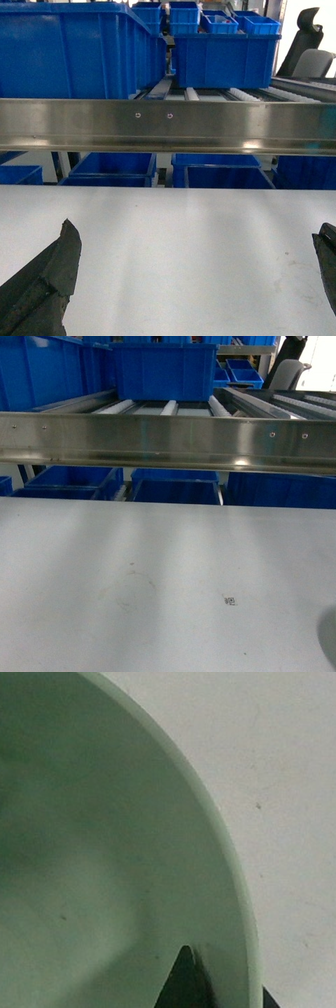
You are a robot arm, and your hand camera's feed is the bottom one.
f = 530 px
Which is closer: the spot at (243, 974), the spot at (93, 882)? The spot at (243, 974).
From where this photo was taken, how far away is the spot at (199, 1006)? 7.9 cm.
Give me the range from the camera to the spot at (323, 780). 12.8 cm.
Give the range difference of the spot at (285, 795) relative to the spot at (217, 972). 4.2 cm.
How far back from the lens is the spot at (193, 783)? 8.0 cm.
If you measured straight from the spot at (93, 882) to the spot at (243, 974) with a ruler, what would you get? 4.6 cm.
